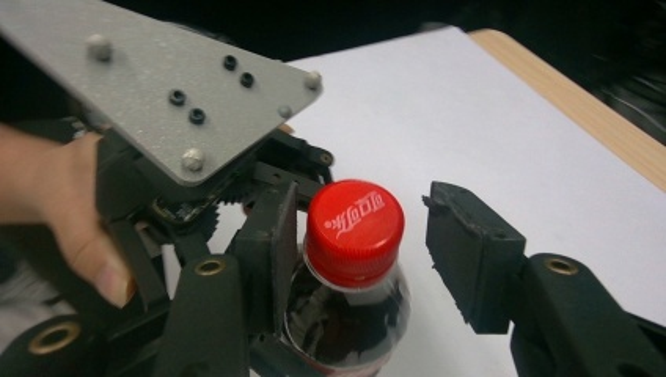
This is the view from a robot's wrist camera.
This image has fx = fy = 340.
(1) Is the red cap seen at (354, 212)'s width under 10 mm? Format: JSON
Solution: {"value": false}
